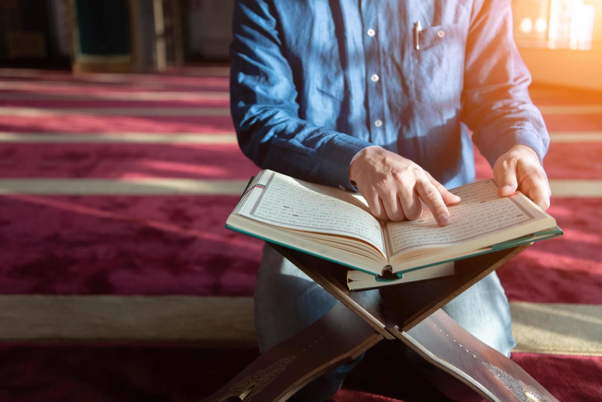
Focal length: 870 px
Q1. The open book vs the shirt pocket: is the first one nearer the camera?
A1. Yes.

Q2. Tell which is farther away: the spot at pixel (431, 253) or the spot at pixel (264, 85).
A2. It's the spot at pixel (264, 85).

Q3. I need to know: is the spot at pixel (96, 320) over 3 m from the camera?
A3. No.

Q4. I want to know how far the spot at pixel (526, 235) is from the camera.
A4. 1.03 m or so.

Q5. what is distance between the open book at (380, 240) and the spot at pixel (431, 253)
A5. Around 0.08 m.

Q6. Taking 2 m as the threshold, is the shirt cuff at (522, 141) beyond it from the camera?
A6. No.

